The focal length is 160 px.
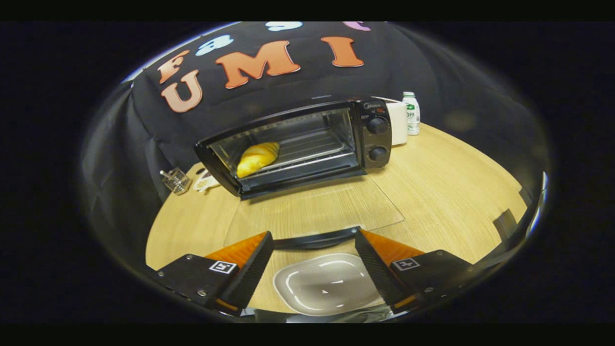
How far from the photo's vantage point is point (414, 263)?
0.07 m

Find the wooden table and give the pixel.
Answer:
(452, 192)

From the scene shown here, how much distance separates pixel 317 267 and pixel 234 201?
26.7cm

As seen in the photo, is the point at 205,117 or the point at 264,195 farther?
the point at 205,117

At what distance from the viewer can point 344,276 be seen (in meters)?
0.16

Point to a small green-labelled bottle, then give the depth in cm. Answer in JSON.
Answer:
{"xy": [411, 113], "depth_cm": 38.8}

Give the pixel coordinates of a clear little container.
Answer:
(176,181)

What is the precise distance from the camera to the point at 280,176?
33.0 centimetres

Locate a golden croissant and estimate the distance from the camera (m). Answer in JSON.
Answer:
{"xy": [258, 158], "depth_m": 0.297}

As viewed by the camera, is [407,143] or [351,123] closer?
[351,123]

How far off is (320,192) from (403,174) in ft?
0.61

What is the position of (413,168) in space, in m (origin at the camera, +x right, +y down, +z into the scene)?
(0.240, -0.015, 0.309)

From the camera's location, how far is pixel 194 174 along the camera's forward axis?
2.094ft

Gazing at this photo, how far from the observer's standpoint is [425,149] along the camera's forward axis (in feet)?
1.20

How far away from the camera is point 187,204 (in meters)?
0.41

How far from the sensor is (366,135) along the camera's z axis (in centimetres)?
24.5

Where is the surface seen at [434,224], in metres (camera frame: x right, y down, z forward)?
(0.202, 0.091, 0.184)

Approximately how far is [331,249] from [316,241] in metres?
0.05

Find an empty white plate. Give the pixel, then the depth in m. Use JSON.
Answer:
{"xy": [329, 283], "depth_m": 0.156}

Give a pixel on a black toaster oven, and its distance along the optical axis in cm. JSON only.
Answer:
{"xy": [372, 138], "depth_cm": 24.9}

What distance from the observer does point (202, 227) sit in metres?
0.30

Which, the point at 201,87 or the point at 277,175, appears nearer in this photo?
the point at 277,175
